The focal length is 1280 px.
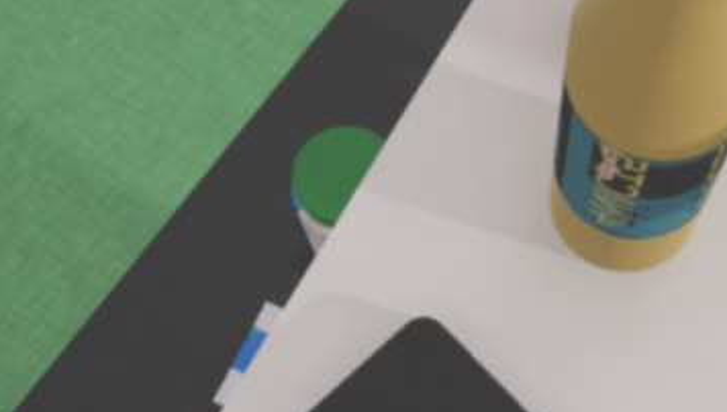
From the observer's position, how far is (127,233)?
193.8cm

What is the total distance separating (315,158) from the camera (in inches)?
34.05

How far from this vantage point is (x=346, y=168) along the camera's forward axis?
33.87 inches

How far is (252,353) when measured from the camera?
94.7 centimetres

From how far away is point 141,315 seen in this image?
3.267 ft

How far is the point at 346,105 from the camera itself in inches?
40.97

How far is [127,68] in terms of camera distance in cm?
203.1

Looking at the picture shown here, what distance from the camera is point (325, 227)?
865mm

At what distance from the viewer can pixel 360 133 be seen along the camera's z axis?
868 mm
